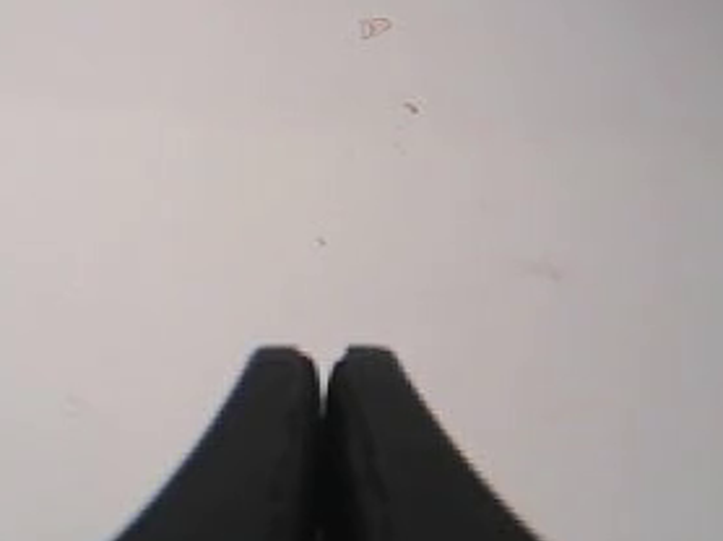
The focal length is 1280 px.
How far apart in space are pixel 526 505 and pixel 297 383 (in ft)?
0.876

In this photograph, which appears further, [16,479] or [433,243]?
[433,243]

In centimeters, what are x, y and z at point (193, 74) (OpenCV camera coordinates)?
(-6.9, -8.0, 51.7)

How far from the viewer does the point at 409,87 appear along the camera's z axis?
0.533m

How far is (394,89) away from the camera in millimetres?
529

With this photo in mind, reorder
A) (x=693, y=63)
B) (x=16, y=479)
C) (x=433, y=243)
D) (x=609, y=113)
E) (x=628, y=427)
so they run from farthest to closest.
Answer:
(x=693, y=63) > (x=609, y=113) > (x=433, y=243) > (x=628, y=427) > (x=16, y=479)

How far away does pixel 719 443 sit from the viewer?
39.5cm

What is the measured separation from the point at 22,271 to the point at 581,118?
24.2 cm

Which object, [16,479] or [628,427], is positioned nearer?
[16,479]

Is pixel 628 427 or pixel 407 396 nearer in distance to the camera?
pixel 407 396

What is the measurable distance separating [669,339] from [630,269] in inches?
1.42

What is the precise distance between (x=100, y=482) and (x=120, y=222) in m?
0.114

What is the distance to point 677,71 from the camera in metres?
0.574

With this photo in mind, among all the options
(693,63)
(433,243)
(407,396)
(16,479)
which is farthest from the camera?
(693,63)

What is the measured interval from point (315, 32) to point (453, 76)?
0.065m

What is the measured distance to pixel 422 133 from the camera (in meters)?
0.505

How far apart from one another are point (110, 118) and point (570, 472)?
221mm

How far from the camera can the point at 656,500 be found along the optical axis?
1.222 feet

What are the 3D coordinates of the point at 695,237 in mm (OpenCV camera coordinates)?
(122, -12, 476)

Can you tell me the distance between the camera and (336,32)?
1.837ft

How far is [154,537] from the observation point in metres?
0.083

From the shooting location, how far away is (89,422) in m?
0.364

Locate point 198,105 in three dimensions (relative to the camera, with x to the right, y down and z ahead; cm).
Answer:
(-6.4, -6.5, 50.0)
